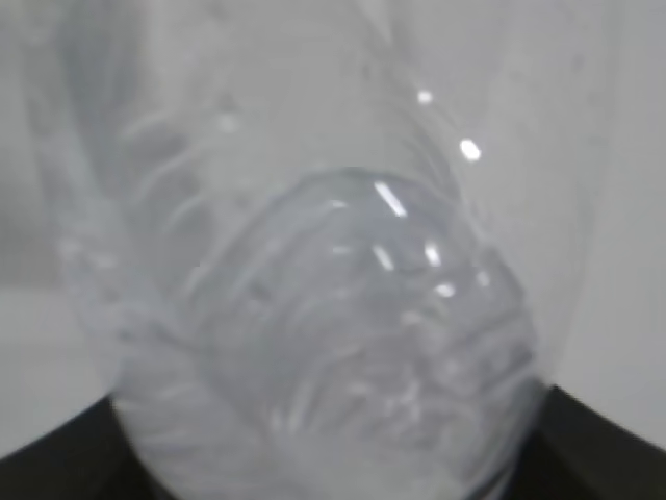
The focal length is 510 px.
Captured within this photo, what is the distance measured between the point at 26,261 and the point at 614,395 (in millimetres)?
355

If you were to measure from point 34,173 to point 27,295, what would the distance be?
5.9 cm

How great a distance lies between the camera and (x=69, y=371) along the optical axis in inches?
9.20

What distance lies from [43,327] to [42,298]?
0.52 inches

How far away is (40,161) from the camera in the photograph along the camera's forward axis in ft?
0.824

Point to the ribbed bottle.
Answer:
(312,311)

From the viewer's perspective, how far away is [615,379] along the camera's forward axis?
342mm

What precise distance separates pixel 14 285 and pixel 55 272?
0.061 ft

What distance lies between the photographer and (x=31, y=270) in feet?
0.767

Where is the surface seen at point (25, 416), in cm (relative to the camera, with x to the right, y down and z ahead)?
(-13.0, 7.7, 21.5)

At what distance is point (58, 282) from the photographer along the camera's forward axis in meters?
0.241

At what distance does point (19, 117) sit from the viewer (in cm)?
24.9

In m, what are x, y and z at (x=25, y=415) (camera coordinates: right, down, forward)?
(-0.130, 0.077, 0.215)

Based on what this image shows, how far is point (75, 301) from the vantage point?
0.243m

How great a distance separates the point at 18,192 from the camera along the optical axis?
9.39 inches
